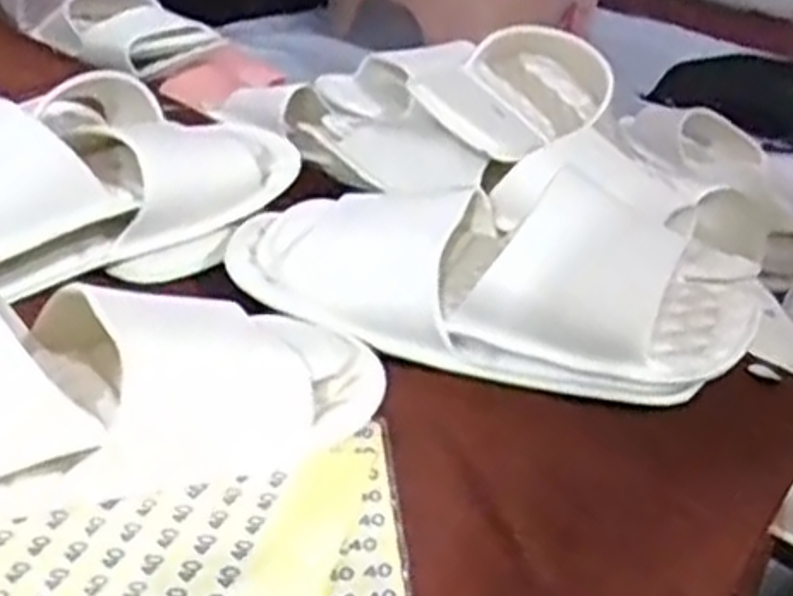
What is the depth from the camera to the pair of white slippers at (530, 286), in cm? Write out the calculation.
Opposite edges: (241, 224), (756, 330)
Physical size parallel to the image plane ≈ 26.9 cm
Apparent size = √((756 − 241)² + (330 − 224)²) = 526 px
Focal length ≈ 1050 px
Depth = focal length × physical size ÷ apparent size = 1050 × 26.9 ÷ 526 = 53.7 cm
